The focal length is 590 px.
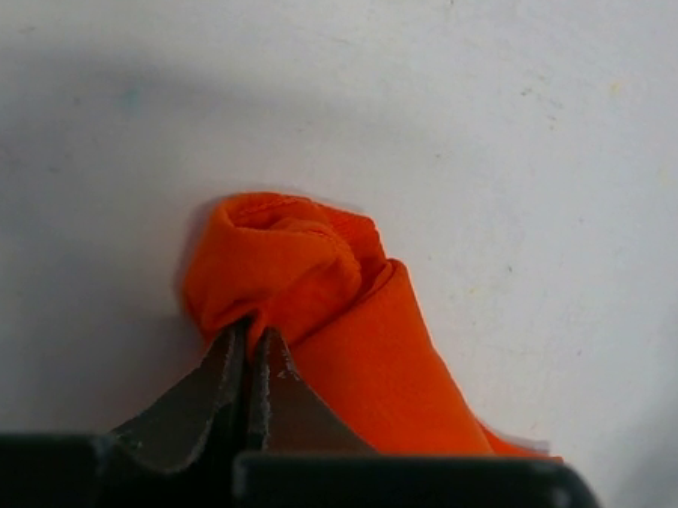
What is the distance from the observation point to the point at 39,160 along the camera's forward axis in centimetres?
11.6

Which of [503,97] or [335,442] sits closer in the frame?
[335,442]

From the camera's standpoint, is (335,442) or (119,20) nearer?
(335,442)

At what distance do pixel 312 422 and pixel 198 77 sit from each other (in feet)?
0.287

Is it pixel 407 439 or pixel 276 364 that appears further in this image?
pixel 407 439

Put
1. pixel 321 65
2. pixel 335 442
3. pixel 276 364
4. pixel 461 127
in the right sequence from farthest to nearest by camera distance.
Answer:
1. pixel 461 127
2. pixel 321 65
3. pixel 276 364
4. pixel 335 442

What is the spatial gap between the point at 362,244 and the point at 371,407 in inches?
1.89

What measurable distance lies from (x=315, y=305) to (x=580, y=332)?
0.168 m

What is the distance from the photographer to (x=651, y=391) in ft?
1.179

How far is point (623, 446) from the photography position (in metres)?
0.350

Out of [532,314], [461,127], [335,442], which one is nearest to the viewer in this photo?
[335,442]

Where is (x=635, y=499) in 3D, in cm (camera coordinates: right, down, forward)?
(18.4, 15.4, 38.2)

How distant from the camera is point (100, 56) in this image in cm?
12.0

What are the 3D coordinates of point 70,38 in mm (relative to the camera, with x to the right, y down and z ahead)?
(-55, -44, 115)

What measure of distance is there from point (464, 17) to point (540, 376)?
0.523 feet

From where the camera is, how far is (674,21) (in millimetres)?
275

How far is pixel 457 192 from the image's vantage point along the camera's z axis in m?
0.205

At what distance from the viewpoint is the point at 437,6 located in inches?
7.10

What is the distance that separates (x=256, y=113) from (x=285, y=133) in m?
0.010

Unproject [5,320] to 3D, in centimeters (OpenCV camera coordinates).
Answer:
(-7.1, 1.4, 11.8)

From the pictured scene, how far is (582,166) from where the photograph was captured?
0.253 meters

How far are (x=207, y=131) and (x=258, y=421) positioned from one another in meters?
0.079

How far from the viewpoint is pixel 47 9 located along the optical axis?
4.39 inches
